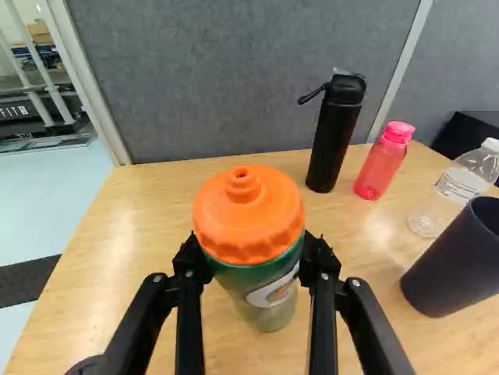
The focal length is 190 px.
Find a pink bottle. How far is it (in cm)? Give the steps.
Pixel: (381, 162)
Opposite edges: (365, 198), (403, 122)
Apparent span = √((403 - 365)² + (198 - 122)²) = 85 px
Real span ≈ 17.7 cm
Distance = focal length · real span / apparent span = 190 · 17.7 / 85 = 39.6 cm
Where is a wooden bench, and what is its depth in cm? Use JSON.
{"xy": [125, 258], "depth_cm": 31.9}
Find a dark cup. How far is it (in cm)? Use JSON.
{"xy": [461, 262], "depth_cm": 20.0}
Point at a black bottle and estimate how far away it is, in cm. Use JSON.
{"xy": [336, 133], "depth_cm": 37.2}
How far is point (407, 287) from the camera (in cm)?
28.1
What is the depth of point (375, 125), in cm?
68.8
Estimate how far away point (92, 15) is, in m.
0.352
